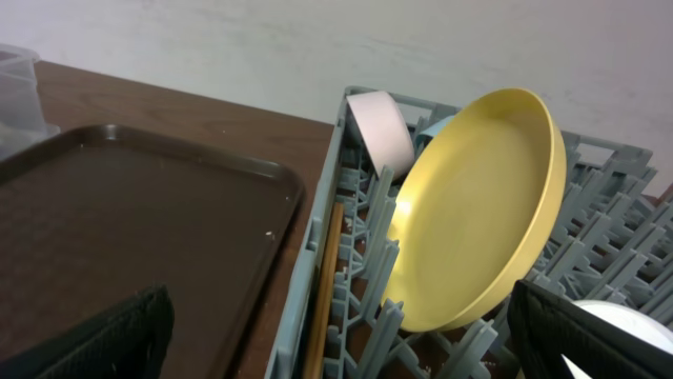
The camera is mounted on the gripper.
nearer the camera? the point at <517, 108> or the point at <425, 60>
the point at <517, 108>
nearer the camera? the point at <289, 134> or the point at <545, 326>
the point at <545, 326>
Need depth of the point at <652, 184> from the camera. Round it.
60 cm
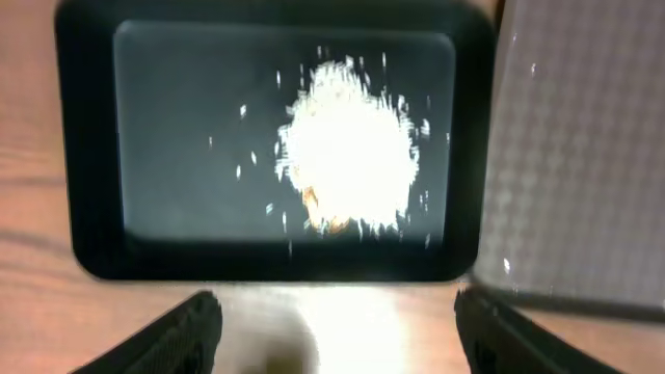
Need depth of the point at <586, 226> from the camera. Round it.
27 cm
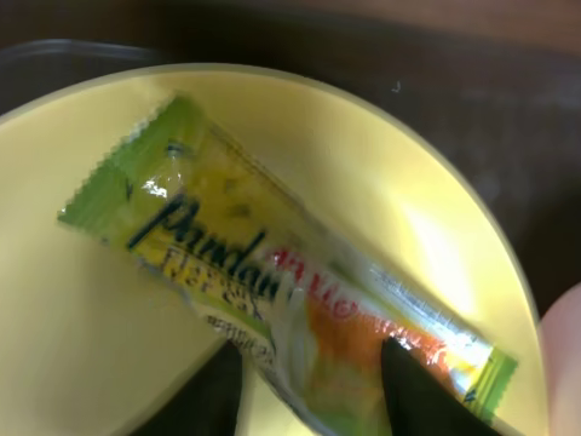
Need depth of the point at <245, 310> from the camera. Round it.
11 cm
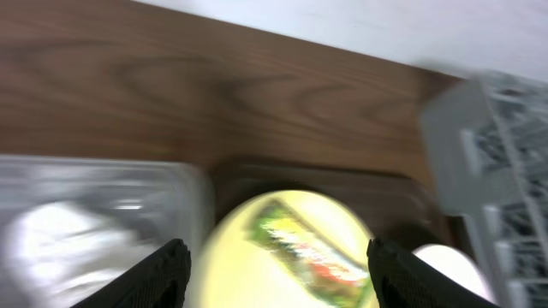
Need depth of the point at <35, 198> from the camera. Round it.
22 cm
